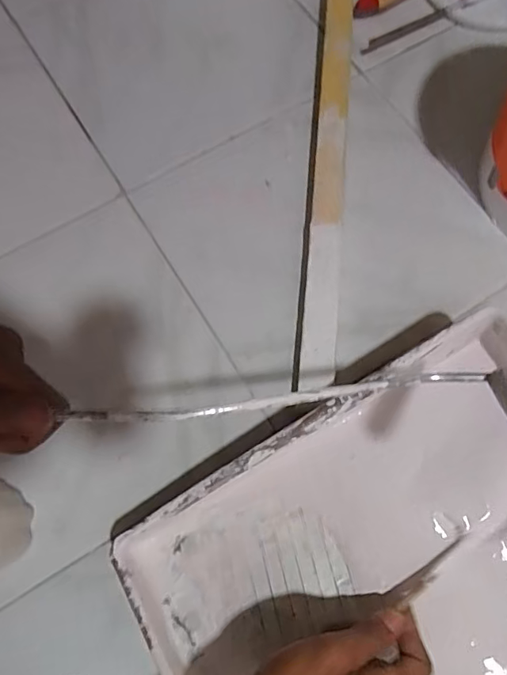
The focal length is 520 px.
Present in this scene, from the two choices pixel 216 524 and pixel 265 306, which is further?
pixel 265 306

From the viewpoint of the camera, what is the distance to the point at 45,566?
455 millimetres

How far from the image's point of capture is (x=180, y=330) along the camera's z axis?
0.527 m

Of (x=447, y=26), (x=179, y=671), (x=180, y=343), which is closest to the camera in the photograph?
(x=179, y=671)

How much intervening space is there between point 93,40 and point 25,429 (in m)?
0.590

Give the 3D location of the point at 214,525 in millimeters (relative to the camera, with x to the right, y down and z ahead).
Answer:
(-28, 154, 424)

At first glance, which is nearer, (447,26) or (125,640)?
(125,640)

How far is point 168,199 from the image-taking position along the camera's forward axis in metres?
0.592

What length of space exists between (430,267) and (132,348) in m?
0.305

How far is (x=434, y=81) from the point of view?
1.984 ft

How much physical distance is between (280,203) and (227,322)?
0.142 meters

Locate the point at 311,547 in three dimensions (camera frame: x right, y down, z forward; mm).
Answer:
(49, 168, 404)

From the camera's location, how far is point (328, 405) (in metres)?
0.401

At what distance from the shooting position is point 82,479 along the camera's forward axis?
48.0 centimetres

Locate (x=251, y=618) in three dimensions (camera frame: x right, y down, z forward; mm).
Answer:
(2, 215, 392)

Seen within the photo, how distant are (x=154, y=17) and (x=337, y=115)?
275 mm

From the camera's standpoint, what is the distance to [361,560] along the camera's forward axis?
393 mm

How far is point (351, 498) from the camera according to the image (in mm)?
413

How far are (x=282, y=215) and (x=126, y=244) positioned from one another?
0.161 meters

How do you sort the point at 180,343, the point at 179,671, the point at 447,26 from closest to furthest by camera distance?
1. the point at 179,671
2. the point at 180,343
3. the point at 447,26

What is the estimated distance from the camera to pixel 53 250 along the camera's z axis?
0.572 m

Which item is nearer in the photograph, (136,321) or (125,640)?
(125,640)

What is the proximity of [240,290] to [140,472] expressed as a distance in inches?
7.70
